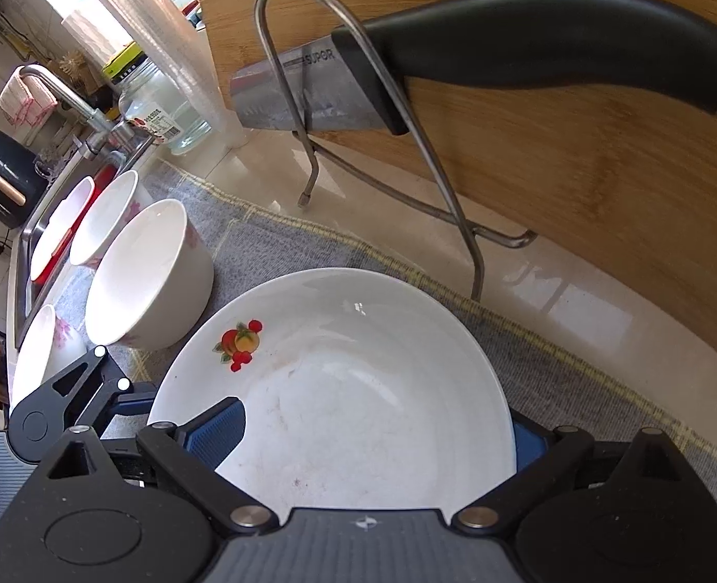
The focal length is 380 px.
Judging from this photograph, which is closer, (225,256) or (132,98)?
(225,256)

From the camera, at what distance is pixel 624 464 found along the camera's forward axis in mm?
62

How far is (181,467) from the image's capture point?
0.067 metres

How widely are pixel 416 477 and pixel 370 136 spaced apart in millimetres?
144

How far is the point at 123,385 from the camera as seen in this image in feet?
0.607

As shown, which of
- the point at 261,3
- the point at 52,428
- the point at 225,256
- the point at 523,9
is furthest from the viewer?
the point at 225,256

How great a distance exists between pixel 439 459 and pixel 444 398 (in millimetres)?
22

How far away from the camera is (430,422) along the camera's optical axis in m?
0.135

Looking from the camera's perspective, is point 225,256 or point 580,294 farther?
point 225,256

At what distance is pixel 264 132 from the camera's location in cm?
34.3

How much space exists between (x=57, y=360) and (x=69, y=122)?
1.234m

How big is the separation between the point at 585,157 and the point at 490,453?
94 millimetres

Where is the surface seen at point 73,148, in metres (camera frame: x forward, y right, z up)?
(0.868, -0.851, 0.444)

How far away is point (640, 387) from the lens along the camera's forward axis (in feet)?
0.421

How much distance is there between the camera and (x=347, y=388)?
160 millimetres

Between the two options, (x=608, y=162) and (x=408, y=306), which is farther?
(x=408, y=306)

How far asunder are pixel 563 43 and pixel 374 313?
119 millimetres

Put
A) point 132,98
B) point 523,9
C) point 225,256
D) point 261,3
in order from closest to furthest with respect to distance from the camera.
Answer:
point 523,9 → point 261,3 → point 225,256 → point 132,98

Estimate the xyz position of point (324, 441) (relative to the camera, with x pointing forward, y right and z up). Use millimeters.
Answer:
(152, -14, -62)

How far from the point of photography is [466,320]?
0.176 m

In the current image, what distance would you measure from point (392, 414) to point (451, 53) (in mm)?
127

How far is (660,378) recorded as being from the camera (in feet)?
0.412

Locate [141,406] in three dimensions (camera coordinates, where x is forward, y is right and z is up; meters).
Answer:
(0.180, -0.119, -0.061)
